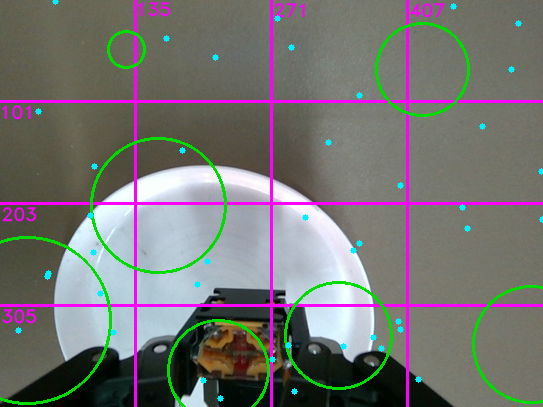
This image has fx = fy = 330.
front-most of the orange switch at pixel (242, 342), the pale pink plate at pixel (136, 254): the orange switch
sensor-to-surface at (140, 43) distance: 0.178 m
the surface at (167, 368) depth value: 0.103 m
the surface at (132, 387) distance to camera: 0.092 m
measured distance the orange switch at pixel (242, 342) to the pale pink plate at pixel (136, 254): 0.108 m
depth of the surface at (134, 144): 0.189 m
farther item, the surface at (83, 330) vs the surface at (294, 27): the surface at (83, 330)
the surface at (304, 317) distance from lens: 0.144 m
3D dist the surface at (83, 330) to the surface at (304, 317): 0.148 m
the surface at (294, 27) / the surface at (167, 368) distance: 0.169 m
